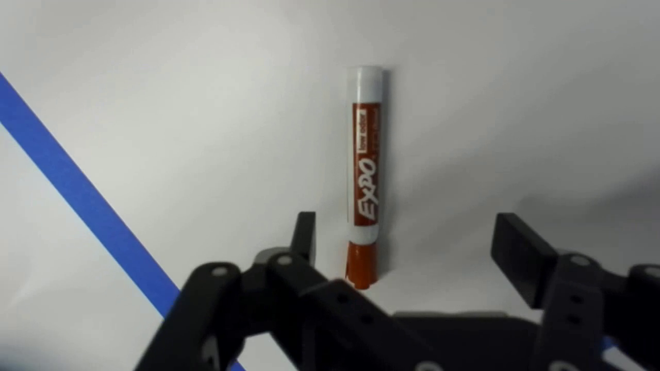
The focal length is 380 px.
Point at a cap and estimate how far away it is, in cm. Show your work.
Position in the image: (361, 260)
Edges: (346, 265), (375, 266)
Apparent size = sqrt((375 - 346)**2 + (266 - 265)**2) = 29 px
Real size ~ 1.7 cm
Distance from the camera = focal length * real size / apparent size = 380 * 1.7 / 29 = 22.3 cm
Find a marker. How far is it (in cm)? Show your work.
Position in the image: (365, 76)
Edges: (363, 289), (364, 66)
Apparent size = sqrt((364 - 363)**2 + (289 - 66)**2) = 223 px
Real size ~ 12.2 cm
Distance from the camera = focal length * real size / apparent size = 380 * 12.2 / 223 = 20.8 cm
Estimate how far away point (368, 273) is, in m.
0.215
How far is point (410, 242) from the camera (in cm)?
21.9
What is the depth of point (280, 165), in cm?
21.9
